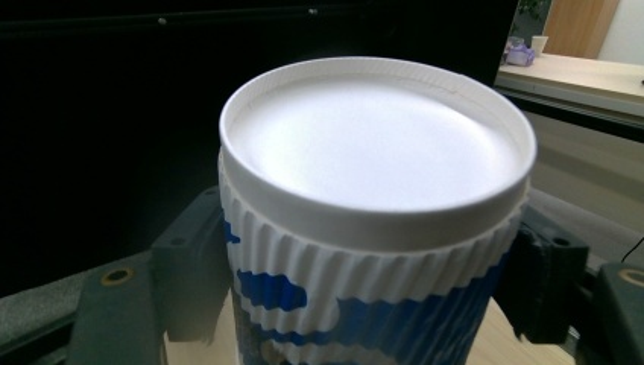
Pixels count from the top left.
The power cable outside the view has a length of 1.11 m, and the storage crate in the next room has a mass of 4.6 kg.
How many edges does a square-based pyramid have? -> A square-based pyramid has eight edges.
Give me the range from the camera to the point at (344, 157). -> 6.6 cm.
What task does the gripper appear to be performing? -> Grasping a paper cup
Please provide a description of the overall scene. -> A ridged paper cup with a printed pattern occupies the foreground, positioned between the dark jaws of a gripper. A large black surface stands behind it on the left, and a light wooden surface is visible below. In the background on the right, a light-coloured counter holds a few small items.
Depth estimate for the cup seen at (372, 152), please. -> 6.8 cm.
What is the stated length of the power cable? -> The stated length of the power cable is 1.11 m.
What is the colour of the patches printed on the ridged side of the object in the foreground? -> Blue
